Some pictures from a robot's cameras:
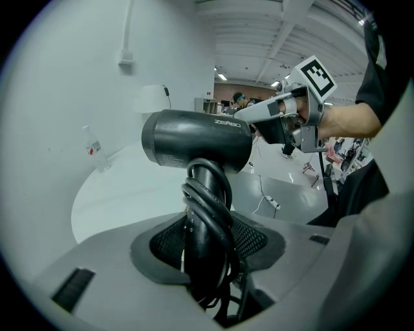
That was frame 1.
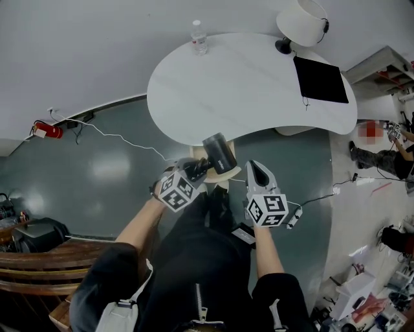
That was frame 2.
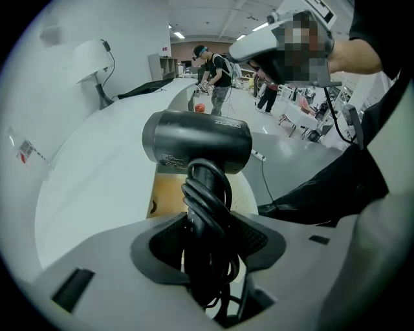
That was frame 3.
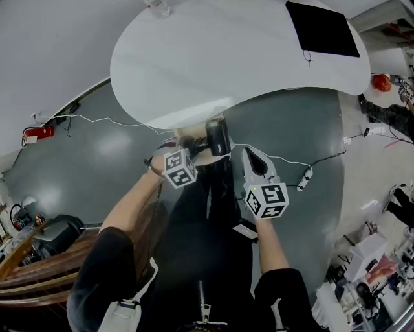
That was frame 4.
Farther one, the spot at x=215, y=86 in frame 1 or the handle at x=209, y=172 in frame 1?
The spot at x=215, y=86 in frame 1, I'd say.
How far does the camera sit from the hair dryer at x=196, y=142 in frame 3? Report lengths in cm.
The camera is 10.8 cm from the hair dryer at x=196, y=142 in frame 3.
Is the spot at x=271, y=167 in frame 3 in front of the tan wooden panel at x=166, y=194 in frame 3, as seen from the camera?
no
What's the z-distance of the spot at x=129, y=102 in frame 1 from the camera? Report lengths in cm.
That's 46.3 cm.
